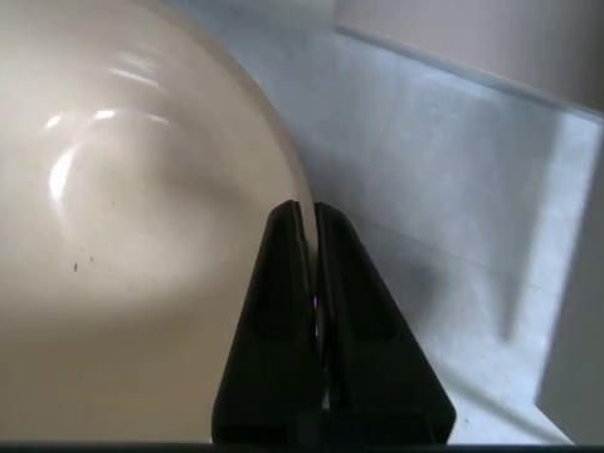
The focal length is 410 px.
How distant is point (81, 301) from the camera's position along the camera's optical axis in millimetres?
154

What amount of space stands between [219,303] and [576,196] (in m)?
0.716

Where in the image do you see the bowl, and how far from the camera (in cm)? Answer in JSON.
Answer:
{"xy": [66, 252], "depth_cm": 15.7}

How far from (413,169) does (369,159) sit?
0.075m

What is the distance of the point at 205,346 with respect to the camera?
146 millimetres

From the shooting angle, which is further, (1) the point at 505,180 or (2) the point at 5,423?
(1) the point at 505,180

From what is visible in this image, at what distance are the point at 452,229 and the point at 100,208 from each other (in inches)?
25.14

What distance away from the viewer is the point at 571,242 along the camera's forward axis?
692 millimetres

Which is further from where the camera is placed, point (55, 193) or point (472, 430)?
point (472, 430)

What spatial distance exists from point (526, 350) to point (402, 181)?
348 millimetres

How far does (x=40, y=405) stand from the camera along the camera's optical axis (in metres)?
0.131

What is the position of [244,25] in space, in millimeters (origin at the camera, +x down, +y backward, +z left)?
(-344, -699, 100)

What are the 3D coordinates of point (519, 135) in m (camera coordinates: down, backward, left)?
(-0.149, -0.691, -0.351)

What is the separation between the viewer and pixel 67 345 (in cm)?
14.6

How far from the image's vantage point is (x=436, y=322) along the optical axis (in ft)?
2.350

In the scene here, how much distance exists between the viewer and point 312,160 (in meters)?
0.713

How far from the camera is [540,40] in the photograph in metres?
0.544

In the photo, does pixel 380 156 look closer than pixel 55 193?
No
